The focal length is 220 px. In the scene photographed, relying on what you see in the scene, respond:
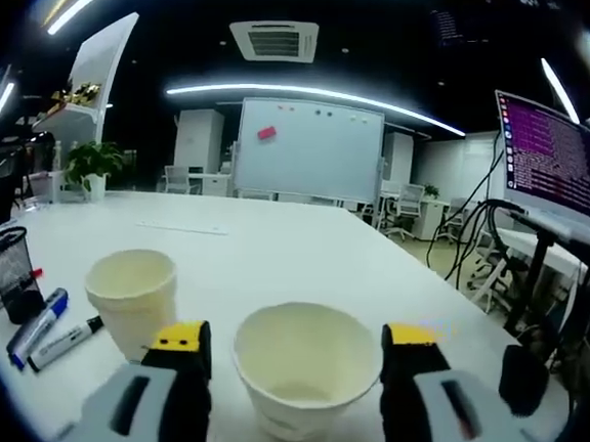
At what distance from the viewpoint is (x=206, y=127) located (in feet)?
16.916

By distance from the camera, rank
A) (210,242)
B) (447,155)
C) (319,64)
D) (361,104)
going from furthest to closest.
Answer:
(447,155)
(361,104)
(319,64)
(210,242)

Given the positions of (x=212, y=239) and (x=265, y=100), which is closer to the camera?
(x=212, y=239)

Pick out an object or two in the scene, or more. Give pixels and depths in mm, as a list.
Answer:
- paper cup (297,378): 125 mm
- white worktop (269,258): 401 mm

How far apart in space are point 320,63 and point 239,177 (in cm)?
260.7

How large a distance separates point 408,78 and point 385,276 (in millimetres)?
3631

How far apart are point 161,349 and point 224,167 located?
6.023 meters

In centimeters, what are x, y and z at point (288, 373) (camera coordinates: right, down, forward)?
(-0.5, 10.8, 12.4)

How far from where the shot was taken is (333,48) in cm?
216.7

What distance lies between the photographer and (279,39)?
1.850 meters

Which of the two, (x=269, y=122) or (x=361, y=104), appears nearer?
(x=269, y=122)

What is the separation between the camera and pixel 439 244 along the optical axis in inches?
140.17

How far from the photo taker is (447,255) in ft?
9.663

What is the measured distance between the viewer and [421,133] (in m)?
5.130

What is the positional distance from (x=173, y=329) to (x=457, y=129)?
19.884 ft

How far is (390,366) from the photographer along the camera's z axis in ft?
0.225

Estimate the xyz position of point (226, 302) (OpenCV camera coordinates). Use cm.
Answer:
(-8.5, 10.1, 24.6)

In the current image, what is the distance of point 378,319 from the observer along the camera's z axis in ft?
0.767
